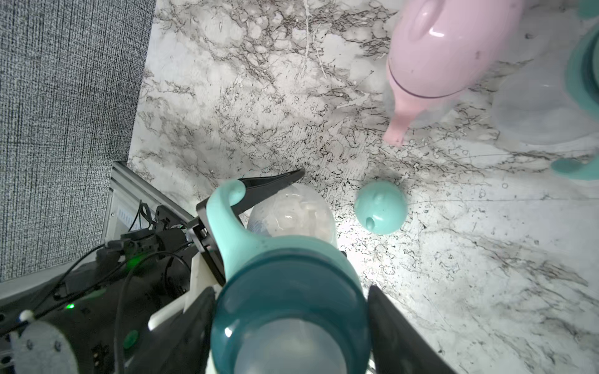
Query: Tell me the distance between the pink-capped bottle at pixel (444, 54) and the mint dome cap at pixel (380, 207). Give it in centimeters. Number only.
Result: 17.0
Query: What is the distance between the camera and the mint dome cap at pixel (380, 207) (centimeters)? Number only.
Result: 25.9
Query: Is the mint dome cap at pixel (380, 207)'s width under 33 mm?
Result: Nope
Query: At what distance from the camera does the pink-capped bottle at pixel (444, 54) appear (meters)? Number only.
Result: 0.122
